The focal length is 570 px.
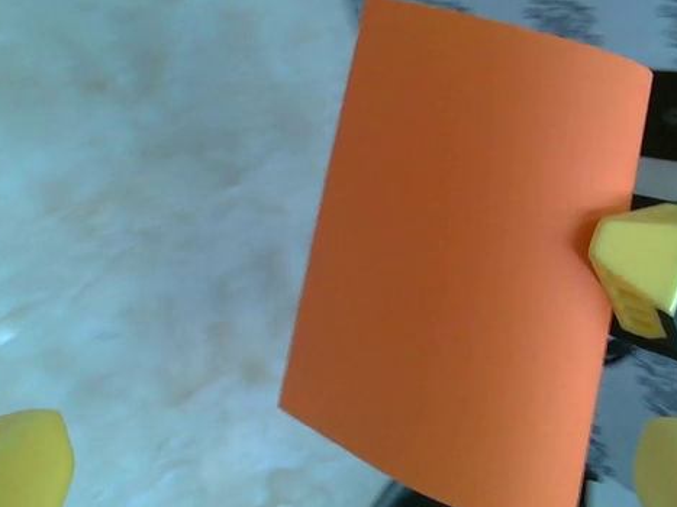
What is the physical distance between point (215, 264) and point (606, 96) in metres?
0.273

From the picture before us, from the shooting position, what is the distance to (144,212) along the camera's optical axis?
35.0cm

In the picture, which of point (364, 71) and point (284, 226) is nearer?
point (364, 71)

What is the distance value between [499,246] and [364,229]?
0.046 m

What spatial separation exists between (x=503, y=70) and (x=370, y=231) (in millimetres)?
70

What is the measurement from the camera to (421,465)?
197 mm

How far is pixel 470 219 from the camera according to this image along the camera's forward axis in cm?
18.9

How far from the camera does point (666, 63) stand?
0.612m

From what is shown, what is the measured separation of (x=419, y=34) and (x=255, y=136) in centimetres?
28.0

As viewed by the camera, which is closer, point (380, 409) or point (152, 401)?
point (380, 409)

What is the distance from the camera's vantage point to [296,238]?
0.472m

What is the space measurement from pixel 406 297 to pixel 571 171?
0.069 m

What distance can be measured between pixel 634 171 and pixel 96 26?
0.317 metres

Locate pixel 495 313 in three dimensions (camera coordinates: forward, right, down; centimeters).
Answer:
(19.0, 5.2, 2.0)

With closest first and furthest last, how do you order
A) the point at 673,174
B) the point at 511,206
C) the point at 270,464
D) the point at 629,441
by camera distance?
1. the point at 511,206
2. the point at 673,174
3. the point at 270,464
4. the point at 629,441

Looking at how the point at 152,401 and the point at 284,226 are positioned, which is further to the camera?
the point at 284,226

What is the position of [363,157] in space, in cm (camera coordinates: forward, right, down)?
(20.0, 0.9, -3.4)

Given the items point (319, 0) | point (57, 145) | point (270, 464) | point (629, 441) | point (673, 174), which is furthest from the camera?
point (629, 441)

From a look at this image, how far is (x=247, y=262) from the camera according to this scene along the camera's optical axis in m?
0.416

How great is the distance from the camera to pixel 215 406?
36.1 centimetres

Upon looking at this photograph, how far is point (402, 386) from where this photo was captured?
19.8 cm

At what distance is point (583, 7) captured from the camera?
0.641 m

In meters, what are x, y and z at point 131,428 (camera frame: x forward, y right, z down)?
(0.310, -0.111, 0.094)
